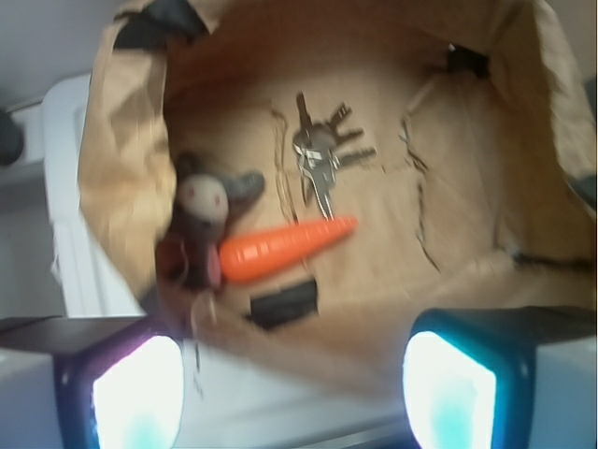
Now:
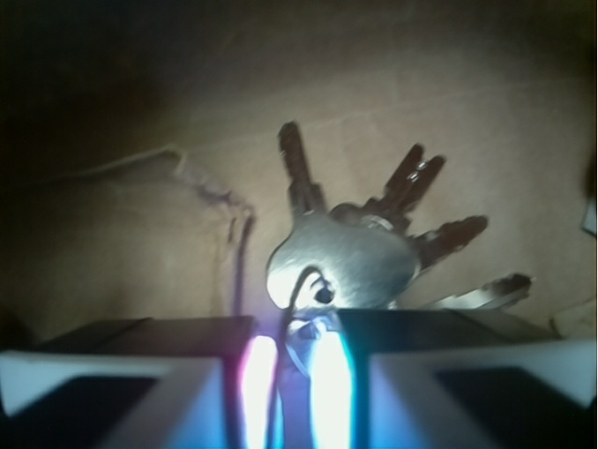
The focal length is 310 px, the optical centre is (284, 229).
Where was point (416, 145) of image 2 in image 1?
[342, 102]
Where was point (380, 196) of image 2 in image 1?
[329, 121]
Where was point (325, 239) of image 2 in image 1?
[310, 133]
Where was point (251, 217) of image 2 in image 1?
[287, 124]
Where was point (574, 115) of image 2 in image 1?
[405, 95]
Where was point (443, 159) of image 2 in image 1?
[351, 109]
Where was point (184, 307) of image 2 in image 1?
[265, 151]
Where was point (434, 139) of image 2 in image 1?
[349, 102]
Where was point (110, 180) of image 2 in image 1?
[239, 108]
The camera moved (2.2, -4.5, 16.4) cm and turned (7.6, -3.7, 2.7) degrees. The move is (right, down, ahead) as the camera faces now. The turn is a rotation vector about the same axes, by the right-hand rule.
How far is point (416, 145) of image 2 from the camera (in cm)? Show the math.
Same point in image 1: (342, 102)
Lens distortion: small
Without the rotation = (342, 102) rotated by (-7.6, 3.7, -2.7) degrees = (355, 144)
Parallax in x = 355 - 416 = -61 px
Pixels from centre = 355 - 284 = 71 px
Depth = (focal length · move right - pixels from centre · move ahead) / parallax = (310 · 2.2 - 71 · 16.4) / (-61) = (682 - 1164.4) / (-61) = -482.4 / (-61) = 7.9 cm
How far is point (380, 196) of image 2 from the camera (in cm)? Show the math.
Same point in image 1: (329, 121)
Lens distortion: small
Without the rotation = (329, 121) rotated by (-7.6, 3.7, -2.7) degrees = (344, 162)
Parallax in x = 344 - 380 = -36 px
Pixels from centre = 344 - 284 = 60 px
Depth = (focal length · move right - pixels from centre · move ahead) / parallax = (310 · 2.2 - 60 · 16.4) / (-36) = (682 - 984) / (-36) = -302 / (-36) = 8.4 cm
